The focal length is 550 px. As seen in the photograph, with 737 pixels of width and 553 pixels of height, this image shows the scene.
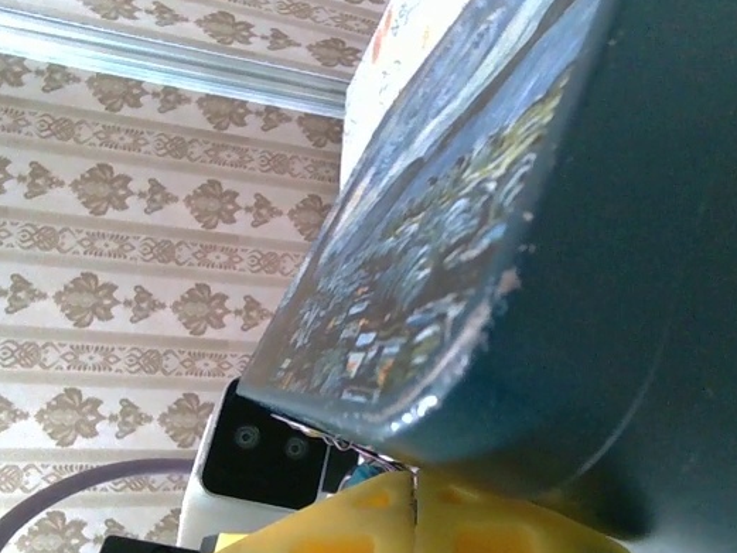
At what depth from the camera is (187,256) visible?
0.742 m

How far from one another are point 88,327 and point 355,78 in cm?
45.0

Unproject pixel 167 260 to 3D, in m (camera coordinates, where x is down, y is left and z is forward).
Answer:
(-0.020, 0.259, 0.735)

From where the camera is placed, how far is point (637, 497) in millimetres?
59

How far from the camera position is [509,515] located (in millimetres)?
71

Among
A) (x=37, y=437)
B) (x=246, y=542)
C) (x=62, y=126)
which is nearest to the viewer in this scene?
(x=246, y=542)

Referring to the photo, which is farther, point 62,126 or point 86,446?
point 62,126

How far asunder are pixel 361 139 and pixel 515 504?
1.864ft

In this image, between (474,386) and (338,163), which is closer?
(474,386)

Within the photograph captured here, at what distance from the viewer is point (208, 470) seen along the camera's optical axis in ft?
0.627

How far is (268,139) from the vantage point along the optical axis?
793mm

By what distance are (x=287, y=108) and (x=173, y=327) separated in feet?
1.135

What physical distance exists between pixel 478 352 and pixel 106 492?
748mm

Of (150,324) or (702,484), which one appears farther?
(150,324)

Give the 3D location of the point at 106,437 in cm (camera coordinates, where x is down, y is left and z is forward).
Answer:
(19.6, 31.6, 68.5)

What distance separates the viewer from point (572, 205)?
52mm

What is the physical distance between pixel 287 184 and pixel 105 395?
35.9cm

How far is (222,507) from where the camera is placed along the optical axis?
0.192 metres

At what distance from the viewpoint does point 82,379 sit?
68.9 cm

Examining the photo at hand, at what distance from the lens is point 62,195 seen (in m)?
0.715

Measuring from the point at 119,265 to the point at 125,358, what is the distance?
4.65 inches

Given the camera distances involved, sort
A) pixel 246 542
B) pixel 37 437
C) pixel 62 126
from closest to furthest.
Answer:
pixel 246 542, pixel 37 437, pixel 62 126

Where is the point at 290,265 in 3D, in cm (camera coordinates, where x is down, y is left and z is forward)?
(-1.5, 10.6, 77.5)
